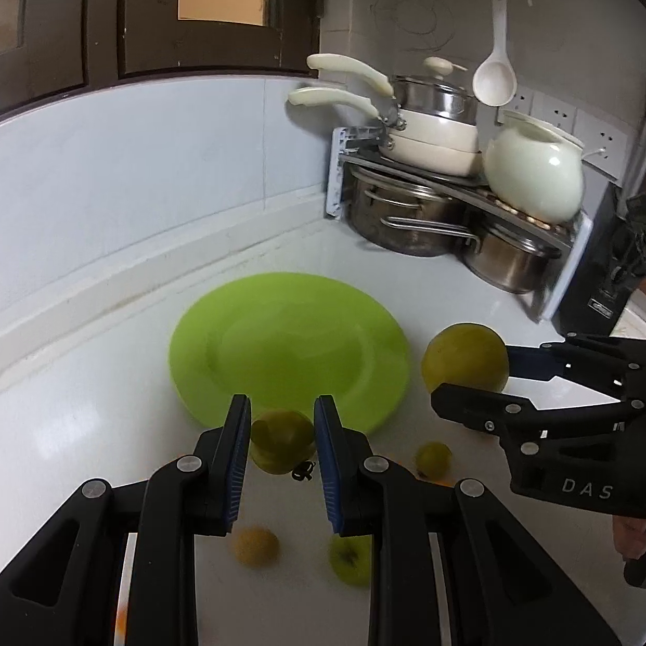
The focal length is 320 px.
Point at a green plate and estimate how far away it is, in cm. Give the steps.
Pixel: (281, 339)
Edges: (169, 346), (408, 355)
Span in the image = √((408 − 169)² + (355 − 346)²) = 239 px
Physical span ≈ 22.2 cm
Depth = focal length × physical span / span in the image = 320 × 22.2 / 239 = 29.7 cm
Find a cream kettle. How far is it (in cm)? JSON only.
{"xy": [532, 163], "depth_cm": 26.0}
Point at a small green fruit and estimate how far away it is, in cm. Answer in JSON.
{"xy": [350, 555], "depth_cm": 14.2}
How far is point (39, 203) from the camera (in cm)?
23.7
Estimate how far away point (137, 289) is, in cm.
36.5
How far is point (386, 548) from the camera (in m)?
0.05
